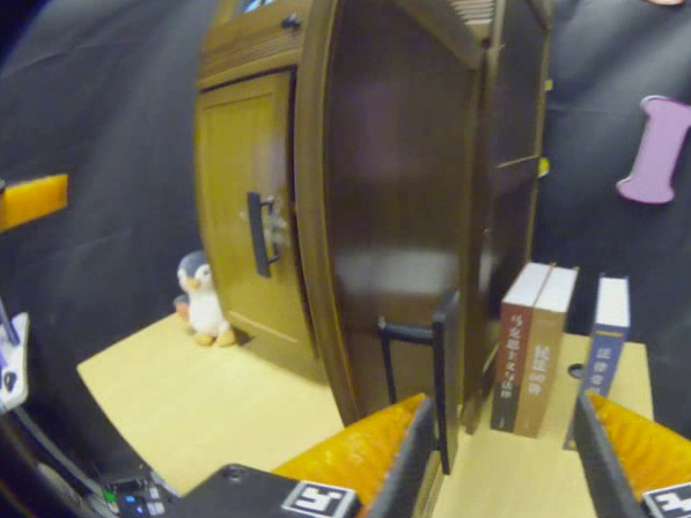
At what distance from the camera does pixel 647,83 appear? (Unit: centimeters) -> ~53.1 cm
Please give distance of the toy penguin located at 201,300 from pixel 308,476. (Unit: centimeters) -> ~81.9 cm
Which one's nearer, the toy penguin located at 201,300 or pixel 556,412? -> Pixel 556,412
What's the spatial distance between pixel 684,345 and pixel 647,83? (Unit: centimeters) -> ~80.0 cm
